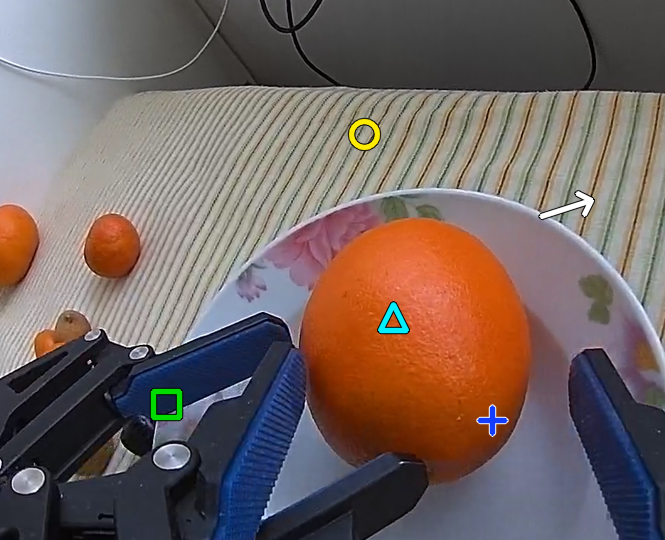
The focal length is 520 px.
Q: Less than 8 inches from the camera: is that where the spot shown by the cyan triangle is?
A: Yes
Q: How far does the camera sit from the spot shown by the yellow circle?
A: Close to 10 inches.
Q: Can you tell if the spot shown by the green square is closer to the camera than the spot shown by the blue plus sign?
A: No
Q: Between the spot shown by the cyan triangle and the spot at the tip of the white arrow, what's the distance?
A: Approximately 4 inches.
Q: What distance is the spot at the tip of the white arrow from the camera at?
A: 7 inches or so.
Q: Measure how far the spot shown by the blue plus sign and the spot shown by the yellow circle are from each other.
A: About 7 inches apart.
